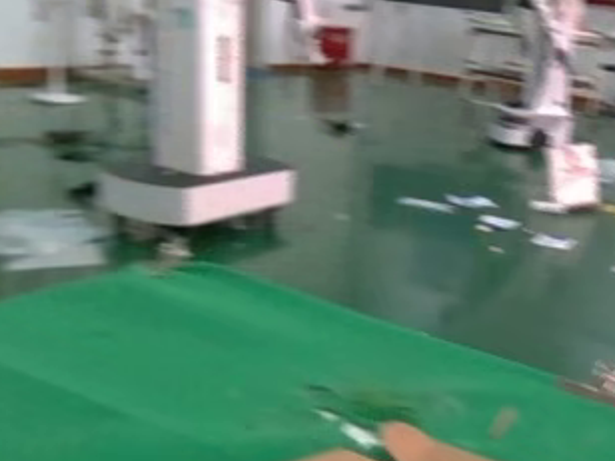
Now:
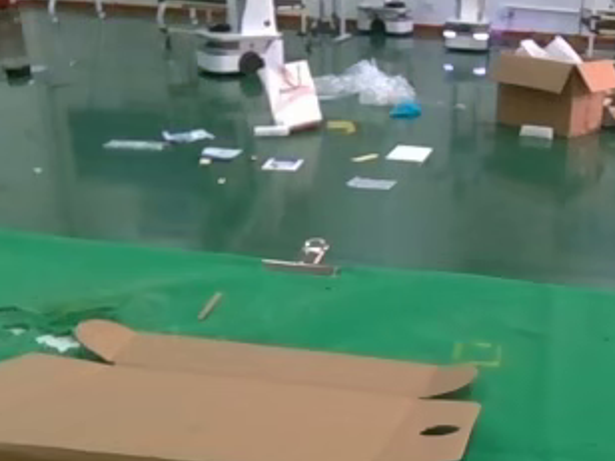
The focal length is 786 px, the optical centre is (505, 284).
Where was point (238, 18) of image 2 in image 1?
[533, 97]
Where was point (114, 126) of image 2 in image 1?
[409, 184]
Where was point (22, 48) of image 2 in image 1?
[347, 106]
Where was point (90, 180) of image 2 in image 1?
[381, 231]
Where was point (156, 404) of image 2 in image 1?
out of view
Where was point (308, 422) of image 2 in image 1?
out of view
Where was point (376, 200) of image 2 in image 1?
out of view
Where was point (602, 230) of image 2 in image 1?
out of view
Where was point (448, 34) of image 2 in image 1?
out of view
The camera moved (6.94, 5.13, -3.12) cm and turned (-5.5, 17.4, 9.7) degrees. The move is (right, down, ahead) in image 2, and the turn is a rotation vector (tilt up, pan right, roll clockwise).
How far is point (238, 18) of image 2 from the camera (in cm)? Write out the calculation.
In image 1: (533, 97)
Lens distortion: small
Corrected for the turn = (533, 97) rotated by (5.5, -17.4, -9.7) degrees = (245, 24)
Disparity in x = 245 - 238 = 7 px, too small to triangulate
Depth by eye ≈ 469.4 cm
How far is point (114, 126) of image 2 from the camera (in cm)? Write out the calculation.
In image 1: (409, 184)
Lens distortion: small
Corrected for the turn = (409, 184) rotated by (5.5, -17.4, -9.7) degrees = (121, 134)
Disparity in y = 134 - 126 = 8 px, too small to triangulate
Depth by eye ≈ 378.4 cm
